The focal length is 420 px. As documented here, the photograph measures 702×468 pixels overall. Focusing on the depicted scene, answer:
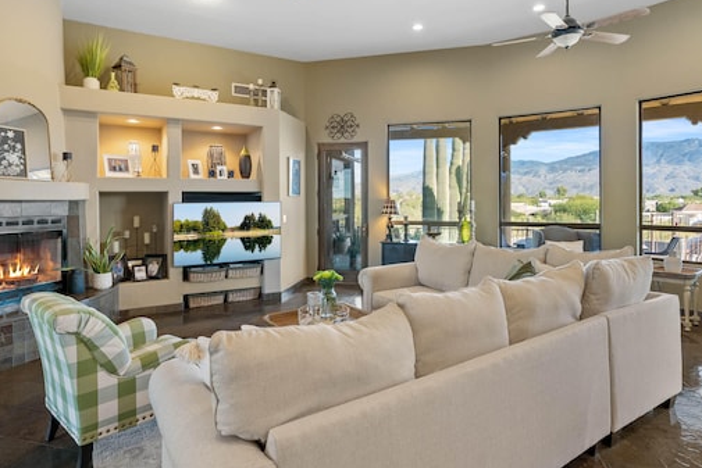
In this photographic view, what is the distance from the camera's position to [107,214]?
5.26m

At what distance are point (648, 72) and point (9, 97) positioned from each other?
7.07 meters

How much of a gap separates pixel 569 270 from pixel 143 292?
4.68 metres

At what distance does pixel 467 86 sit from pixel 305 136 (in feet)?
8.73

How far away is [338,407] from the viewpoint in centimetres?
134

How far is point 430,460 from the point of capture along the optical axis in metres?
1.50

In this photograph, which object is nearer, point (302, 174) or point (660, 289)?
point (660, 289)

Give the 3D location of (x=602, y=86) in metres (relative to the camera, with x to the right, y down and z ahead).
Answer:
(3.31, -1.95, 5.49)

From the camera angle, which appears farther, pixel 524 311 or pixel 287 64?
pixel 287 64

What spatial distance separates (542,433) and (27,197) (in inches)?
179

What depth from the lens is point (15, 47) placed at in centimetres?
396

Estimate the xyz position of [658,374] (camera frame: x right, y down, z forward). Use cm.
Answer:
(183, 83, 259)

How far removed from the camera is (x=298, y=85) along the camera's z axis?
6767 mm

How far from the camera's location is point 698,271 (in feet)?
14.6

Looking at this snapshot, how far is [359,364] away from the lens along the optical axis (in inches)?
55.0

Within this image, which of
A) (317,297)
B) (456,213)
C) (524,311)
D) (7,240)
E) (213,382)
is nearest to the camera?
(213,382)

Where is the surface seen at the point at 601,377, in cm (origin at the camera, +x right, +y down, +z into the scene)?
(128, 73, 221)

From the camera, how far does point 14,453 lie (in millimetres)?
2335

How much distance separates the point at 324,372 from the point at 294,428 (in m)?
0.18

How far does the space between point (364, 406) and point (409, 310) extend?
43 centimetres

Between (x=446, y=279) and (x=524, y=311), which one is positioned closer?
(x=524, y=311)

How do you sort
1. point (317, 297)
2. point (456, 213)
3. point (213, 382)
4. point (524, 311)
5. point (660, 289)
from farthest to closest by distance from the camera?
point (456, 213) > point (660, 289) > point (317, 297) > point (524, 311) > point (213, 382)

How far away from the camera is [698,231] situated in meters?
5.12
